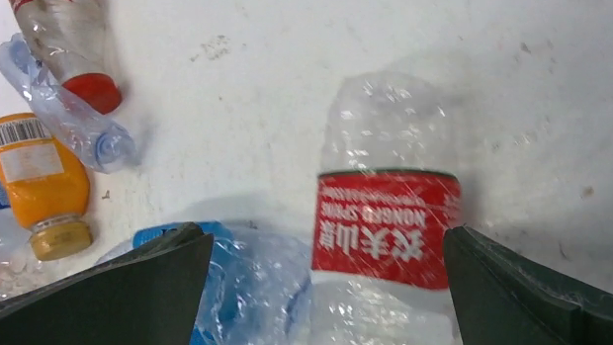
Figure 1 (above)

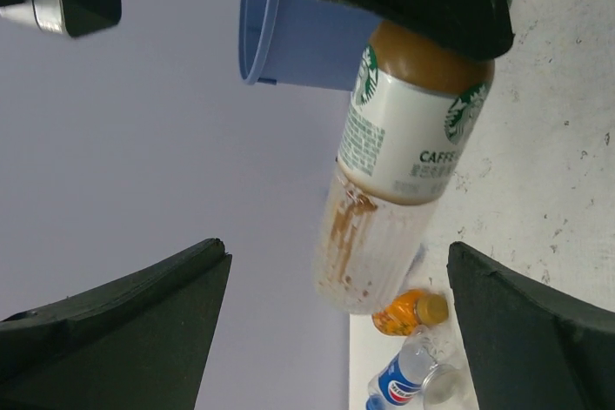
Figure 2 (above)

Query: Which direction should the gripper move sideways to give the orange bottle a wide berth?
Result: Left.
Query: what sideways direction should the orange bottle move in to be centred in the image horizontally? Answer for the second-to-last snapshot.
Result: Right.
